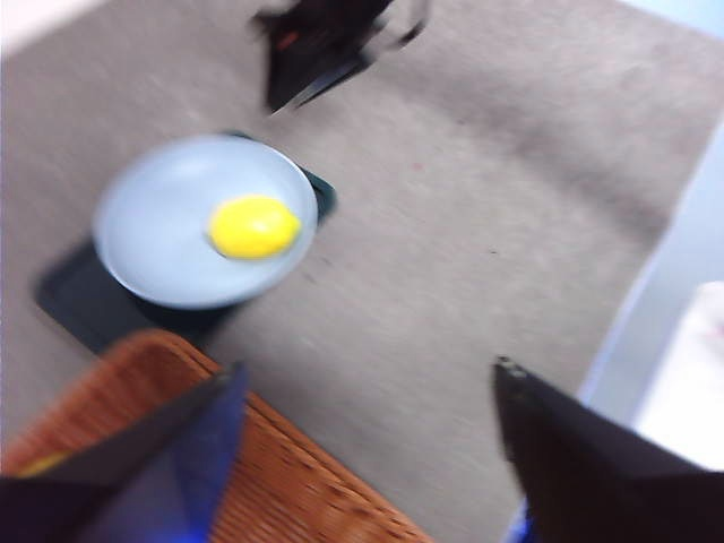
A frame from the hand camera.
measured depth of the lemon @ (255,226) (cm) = 45
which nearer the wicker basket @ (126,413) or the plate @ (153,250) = wicker basket
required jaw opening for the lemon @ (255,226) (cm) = 8
